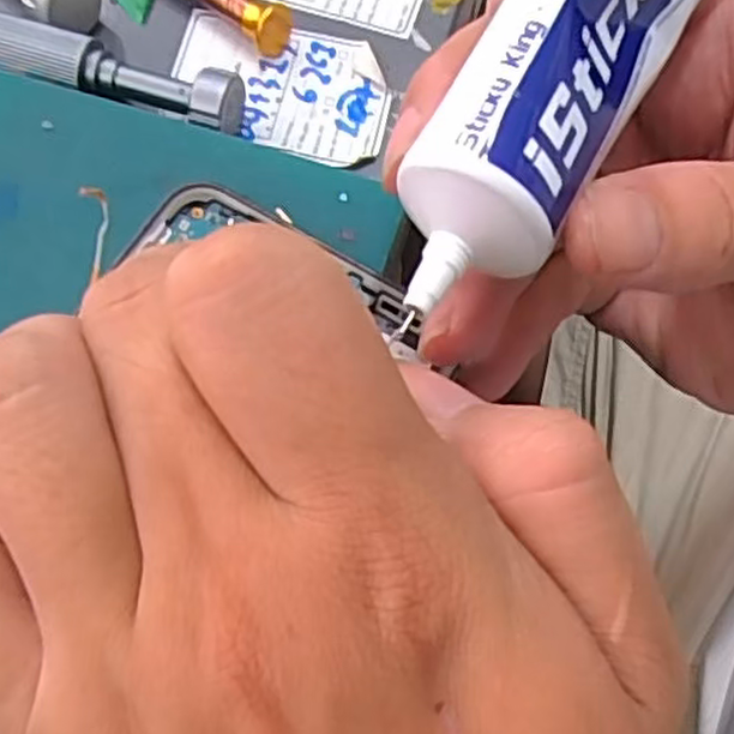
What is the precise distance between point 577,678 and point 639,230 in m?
0.081

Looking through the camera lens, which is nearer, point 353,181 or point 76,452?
point 76,452

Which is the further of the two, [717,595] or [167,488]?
[717,595]

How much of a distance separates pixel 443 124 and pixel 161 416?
69mm

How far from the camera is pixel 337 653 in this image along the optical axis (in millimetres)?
98

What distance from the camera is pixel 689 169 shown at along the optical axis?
153 mm

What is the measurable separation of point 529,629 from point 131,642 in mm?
53

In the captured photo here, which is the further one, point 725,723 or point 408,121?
point 725,723

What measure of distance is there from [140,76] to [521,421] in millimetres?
151

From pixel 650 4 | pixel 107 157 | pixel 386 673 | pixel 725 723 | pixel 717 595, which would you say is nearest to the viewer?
pixel 386 673

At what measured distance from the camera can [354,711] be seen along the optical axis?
3.87 inches

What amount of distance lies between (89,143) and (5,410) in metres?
0.113

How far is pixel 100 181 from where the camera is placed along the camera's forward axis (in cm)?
20.2

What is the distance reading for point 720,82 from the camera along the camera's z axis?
0.187m

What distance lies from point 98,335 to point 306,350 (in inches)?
1.43

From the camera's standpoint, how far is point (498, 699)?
102 mm

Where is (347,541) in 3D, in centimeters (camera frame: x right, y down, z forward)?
(-0.2, 2.2, 10.2)

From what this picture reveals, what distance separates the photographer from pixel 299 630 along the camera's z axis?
0.324 ft

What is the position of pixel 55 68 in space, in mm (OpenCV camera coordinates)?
(-79, -74, 219)

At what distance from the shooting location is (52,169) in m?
0.202

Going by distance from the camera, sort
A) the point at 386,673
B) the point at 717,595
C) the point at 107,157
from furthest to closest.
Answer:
the point at 717,595 > the point at 107,157 > the point at 386,673

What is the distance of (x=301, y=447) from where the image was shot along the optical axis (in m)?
0.103

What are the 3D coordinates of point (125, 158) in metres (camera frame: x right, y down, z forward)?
(-0.057, -0.048, 0.203)
